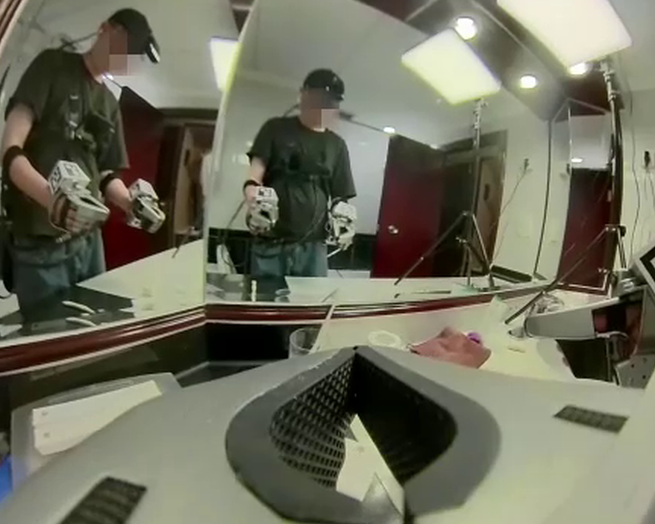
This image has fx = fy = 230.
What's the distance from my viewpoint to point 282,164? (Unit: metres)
0.966 metres
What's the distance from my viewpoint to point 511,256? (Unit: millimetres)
1332 millimetres
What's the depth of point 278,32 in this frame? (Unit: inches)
38.4 inches
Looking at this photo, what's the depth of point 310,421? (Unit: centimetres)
7.5 centimetres
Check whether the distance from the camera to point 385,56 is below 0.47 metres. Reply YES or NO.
NO
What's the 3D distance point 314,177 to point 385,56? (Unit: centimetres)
99.2 centimetres
